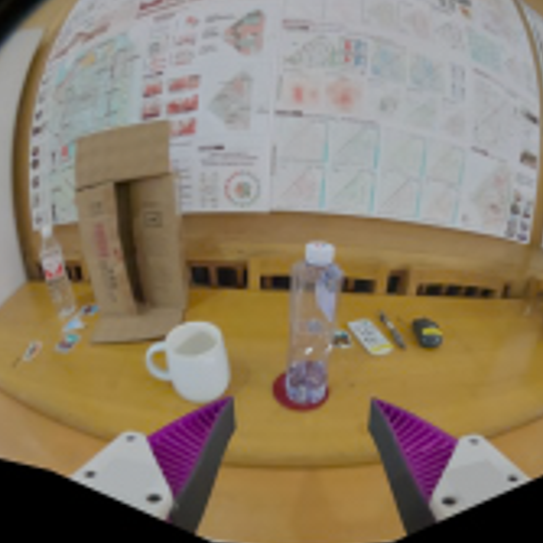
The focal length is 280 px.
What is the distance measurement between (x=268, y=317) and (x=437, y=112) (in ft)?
2.141

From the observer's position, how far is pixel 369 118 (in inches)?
22.41

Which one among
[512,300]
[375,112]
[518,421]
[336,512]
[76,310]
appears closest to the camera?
[336,512]

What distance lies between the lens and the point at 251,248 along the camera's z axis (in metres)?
0.737

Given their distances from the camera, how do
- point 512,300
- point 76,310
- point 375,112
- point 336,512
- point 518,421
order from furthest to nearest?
1. point 512,300
2. point 76,310
3. point 375,112
4. point 518,421
5. point 336,512

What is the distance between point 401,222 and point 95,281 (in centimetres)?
75.4

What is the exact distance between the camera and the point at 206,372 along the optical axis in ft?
1.178

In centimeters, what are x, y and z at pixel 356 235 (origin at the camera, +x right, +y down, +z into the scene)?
(21.4, -9.4, 70.5)

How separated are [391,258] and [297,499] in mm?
620

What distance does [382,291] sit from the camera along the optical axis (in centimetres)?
70.4

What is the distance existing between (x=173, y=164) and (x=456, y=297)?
0.846m

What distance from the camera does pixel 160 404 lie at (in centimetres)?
37.9

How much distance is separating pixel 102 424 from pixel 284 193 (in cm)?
60.0

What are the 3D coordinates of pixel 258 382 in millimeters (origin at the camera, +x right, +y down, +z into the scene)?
(-24, 176, 434)

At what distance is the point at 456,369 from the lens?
43.5 centimetres

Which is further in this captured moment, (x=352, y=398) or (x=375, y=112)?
(x=375, y=112)

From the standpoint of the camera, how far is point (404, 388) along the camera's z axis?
1.330 ft

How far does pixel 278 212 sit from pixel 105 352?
50.6 cm

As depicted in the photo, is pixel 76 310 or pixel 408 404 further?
pixel 76 310

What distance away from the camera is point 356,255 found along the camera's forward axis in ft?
2.345

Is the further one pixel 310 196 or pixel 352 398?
pixel 310 196

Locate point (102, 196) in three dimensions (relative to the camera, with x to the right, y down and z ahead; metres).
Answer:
(-0.332, -0.150, 0.467)

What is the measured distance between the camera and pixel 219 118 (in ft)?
1.932
